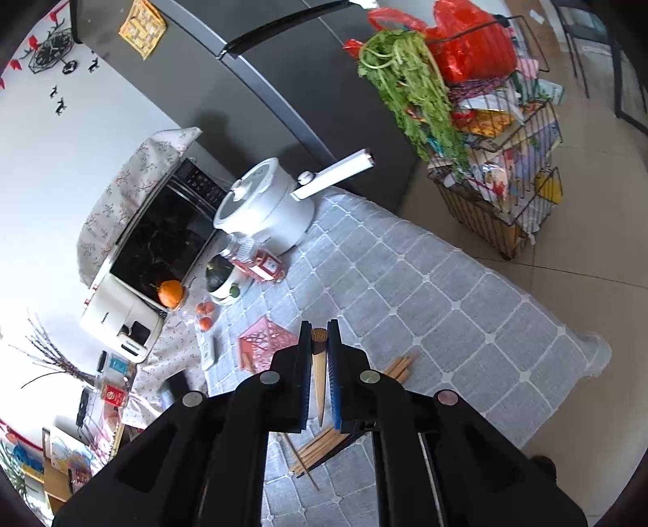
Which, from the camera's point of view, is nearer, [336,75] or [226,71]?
[226,71]

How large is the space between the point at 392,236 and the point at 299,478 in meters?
0.436

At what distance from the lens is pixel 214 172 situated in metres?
0.977

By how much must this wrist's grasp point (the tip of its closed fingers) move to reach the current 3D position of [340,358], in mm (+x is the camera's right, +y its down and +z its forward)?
(7, -2, -38)

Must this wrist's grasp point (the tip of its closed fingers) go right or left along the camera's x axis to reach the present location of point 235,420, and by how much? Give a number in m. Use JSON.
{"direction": "left", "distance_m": 0.024}

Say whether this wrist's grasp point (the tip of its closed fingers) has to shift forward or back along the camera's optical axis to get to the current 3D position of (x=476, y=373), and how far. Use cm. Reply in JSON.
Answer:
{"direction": "forward", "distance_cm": 9.9}

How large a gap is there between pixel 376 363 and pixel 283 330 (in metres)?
0.165

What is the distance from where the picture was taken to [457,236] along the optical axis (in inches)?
26.25

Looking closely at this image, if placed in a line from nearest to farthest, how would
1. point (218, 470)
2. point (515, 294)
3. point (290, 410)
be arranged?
1. point (218, 470)
2. point (290, 410)
3. point (515, 294)

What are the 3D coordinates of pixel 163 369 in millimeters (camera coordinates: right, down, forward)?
(-551, 353, 699)

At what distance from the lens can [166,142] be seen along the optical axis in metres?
0.568

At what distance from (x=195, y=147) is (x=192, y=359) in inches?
33.82

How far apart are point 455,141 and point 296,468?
0.547m

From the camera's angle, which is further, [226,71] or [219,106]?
[219,106]

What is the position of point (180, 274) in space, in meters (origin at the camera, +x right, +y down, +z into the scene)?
(-0.437, 0.018, 0.697)

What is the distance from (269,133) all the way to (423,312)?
64.2 cm

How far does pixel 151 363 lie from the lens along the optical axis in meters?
0.676

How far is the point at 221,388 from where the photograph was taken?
0.498 metres

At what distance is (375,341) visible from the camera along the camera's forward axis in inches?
13.66

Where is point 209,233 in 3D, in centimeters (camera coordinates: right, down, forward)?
(-35.5, -11.1, 74.4)

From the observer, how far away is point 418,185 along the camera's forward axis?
2.901ft

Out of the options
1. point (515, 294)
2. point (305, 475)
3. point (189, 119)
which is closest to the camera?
point (515, 294)

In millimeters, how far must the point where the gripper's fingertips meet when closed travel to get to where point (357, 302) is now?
287

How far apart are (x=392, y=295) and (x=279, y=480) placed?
13.99 inches

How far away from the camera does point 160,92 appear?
2.049 ft

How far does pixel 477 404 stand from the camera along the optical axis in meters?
0.206

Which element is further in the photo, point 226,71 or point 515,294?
point 226,71
